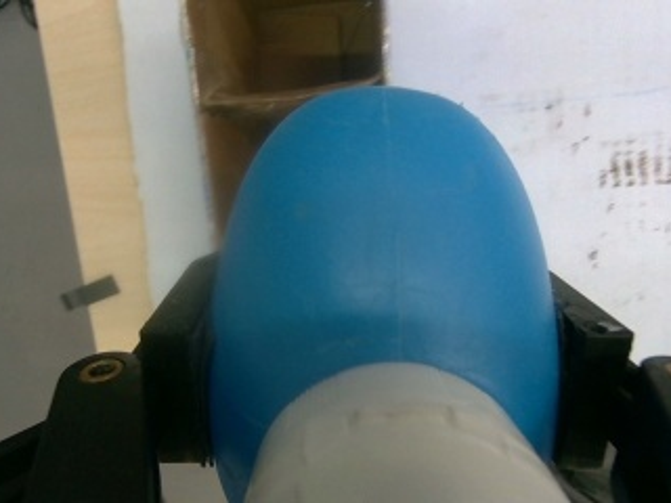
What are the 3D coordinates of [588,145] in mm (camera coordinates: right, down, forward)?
(215, -91, 397)

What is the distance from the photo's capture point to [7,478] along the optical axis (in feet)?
0.204

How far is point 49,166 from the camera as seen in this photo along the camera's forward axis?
1069 mm

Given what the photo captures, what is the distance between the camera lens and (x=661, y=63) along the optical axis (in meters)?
0.382

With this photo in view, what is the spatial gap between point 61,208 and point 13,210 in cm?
13.1

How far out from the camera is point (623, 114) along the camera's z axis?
0.391 m

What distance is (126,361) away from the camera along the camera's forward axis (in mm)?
69

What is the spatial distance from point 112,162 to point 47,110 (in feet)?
2.653

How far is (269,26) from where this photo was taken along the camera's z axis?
384 millimetres

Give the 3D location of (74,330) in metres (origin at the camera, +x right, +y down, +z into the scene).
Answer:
(-0.682, 0.205, 1.153)

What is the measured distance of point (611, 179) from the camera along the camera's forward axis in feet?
1.318

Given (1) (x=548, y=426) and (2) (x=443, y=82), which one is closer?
(1) (x=548, y=426)

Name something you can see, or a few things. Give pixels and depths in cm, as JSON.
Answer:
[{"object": "carton", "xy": [290, 63], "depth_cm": 38.9}]

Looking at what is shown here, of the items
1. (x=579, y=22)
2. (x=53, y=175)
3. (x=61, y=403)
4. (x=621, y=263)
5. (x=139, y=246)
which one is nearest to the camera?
(x=61, y=403)

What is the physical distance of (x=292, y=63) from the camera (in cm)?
38.9

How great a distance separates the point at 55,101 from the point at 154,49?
0.113m

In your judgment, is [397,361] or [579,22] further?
[579,22]

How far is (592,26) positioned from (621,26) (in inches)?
0.90
